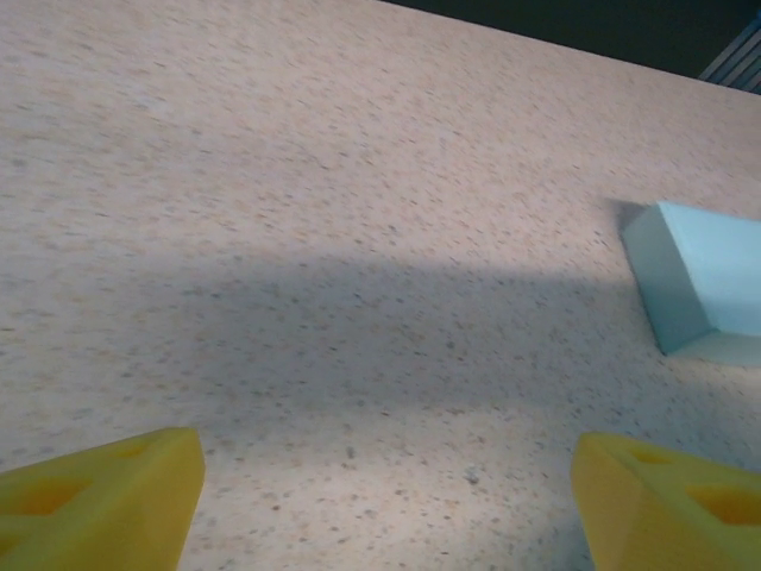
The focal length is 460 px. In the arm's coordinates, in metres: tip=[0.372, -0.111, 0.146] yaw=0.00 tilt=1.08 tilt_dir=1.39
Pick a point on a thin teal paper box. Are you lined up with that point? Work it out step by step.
Thin teal paper box: pixel (693, 256)
Spot straight below the gripper: (292, 522)
Error right in the picture ≈ 0.245 m
Error up in the picture ≈ 0.165 m
Picture right, in the arm's axes = (cos(yaw), sin(yaw)) = (cos(0.00), sin(0.00)) = (1.000, 0.000)
Picture up, in the arm's axes = (-sin(yaw), cos(yaw)) = (0.000, 1.000)
Move = error right · picture right + error up · picture up = 0.245 · (1.000, 0.000) + 0.165 · (0.000, 1.000) = (0.245, 0.165) m
Goal = tip + move = (0.372, -0.111) + (0.245, 0.165) = (0.617, 0.054) m
Length of the move = √(0.245² + 0.165²) = 0.295 m
Lined up (within 0.02 m)? 0.295 ≥ 0.02, so no
